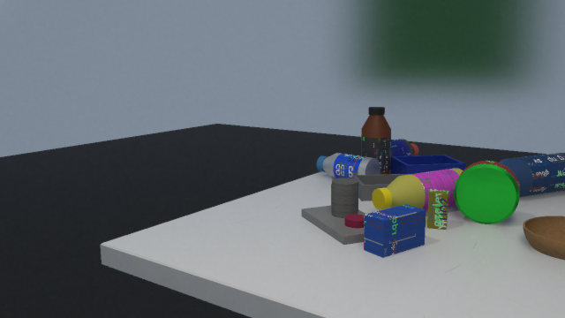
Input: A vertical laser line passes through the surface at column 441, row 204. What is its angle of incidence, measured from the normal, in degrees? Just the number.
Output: 90
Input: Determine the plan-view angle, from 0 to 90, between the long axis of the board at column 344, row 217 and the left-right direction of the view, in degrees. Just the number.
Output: 69
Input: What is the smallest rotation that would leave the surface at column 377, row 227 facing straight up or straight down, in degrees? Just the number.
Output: 90
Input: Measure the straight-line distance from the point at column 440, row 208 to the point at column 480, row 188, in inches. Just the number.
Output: 2.6
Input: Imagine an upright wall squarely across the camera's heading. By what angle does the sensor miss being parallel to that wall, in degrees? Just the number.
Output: 11
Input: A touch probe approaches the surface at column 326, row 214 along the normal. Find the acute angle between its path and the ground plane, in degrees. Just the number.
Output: 90
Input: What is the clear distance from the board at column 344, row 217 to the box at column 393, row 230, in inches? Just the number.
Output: 0.4
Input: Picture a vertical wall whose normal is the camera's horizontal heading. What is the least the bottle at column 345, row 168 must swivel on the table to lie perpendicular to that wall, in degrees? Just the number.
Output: 47
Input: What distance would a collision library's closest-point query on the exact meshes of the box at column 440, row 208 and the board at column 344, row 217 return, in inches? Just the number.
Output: 2.4
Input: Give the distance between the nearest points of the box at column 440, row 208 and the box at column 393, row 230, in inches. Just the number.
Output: 2.2
